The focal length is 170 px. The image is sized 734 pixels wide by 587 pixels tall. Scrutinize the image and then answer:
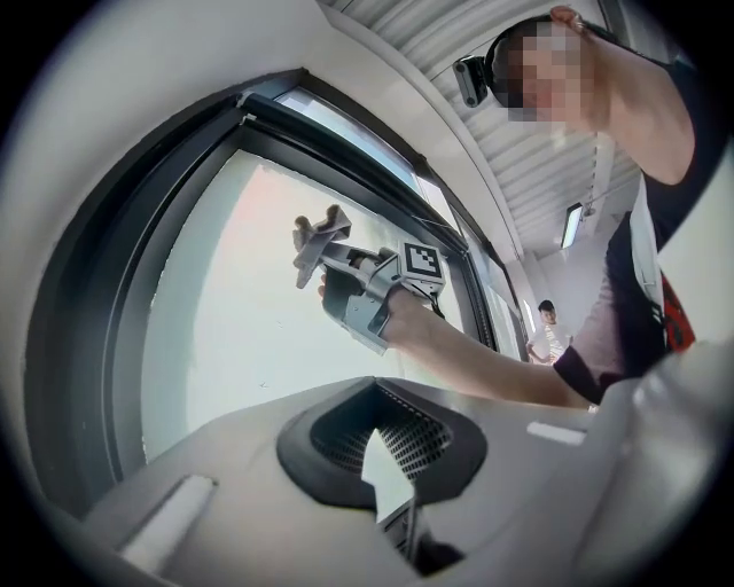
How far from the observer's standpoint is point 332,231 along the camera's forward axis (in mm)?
221

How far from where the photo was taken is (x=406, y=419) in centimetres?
7.4

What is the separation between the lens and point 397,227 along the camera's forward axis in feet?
1.77

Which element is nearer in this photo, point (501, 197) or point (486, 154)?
point (486, 154)

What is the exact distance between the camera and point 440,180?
4.075 feet

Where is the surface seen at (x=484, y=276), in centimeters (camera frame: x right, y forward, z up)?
(109.5, 143.5, 15.9)

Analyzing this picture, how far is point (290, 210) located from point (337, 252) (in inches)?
6.75

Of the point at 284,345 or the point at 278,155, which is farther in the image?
the point at 278,155

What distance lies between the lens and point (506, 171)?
1268 mm

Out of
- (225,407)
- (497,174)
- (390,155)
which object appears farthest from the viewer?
(497,174)

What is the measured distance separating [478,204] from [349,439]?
6.783 feet

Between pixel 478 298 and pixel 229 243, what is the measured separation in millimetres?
753

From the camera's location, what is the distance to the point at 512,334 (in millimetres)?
1403

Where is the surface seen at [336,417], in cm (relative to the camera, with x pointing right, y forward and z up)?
(-1.4, 7.0, -5.8)

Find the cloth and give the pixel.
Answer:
[312,239]

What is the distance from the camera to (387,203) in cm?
44.5

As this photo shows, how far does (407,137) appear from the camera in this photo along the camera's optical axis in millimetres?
921
